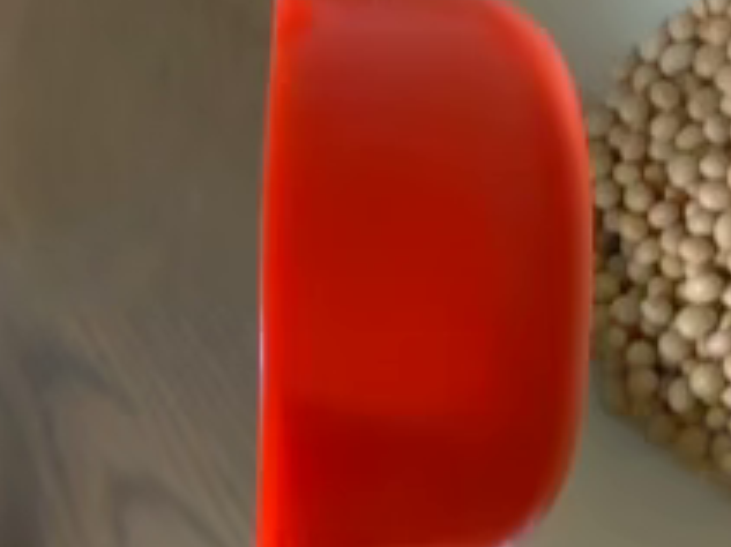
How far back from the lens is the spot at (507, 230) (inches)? ~3.7 inches
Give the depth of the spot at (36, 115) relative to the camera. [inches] ~21.6 inches
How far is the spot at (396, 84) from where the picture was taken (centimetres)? ~9.8 centimetres
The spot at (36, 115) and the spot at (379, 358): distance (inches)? ~19.4 inches
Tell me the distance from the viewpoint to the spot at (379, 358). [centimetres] ~9.1 centimetres
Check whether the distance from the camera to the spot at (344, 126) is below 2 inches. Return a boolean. false
